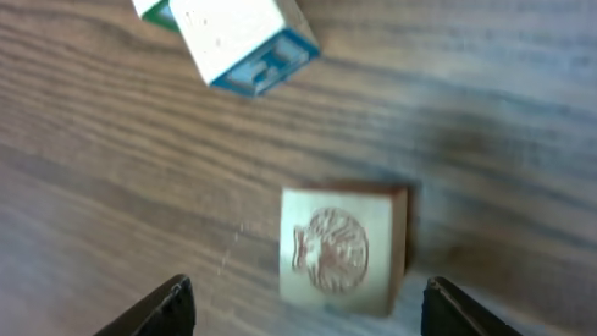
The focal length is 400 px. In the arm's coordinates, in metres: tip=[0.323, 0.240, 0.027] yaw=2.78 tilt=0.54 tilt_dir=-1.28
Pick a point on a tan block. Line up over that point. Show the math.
Tan block: at (341, 251)
Spot straight below the gripper: (315, 288)
Gap right in the image ≈ 0.007 m
Gap up in the image ≈ 0.010 m
Image right, in the arm's axes = (cos(yaw), sin(yaw)) = (cos(2.78), sin(2.78)) = (-0.935, 0.354)
Image up, in the arm's axes = (-sin(yaw), cos(yaw)) = (-0.354, -0.935)
Move = gap right × image right + gap up × image up = 0.007 × (-0.935, 0.354) + 0.010 × (-0.354, -0.935) = (-0.010, -0.007) m
New position = tip + move = (0.323, 0.240) + (-0.010, -0.007) = (0.313, 0.233) m
Distance to move = √((-0.010)² + (-0.007)²) = 0.012 m
Lined up to begin with (within 0.02 m)? 0.012 < 0.02, so yes
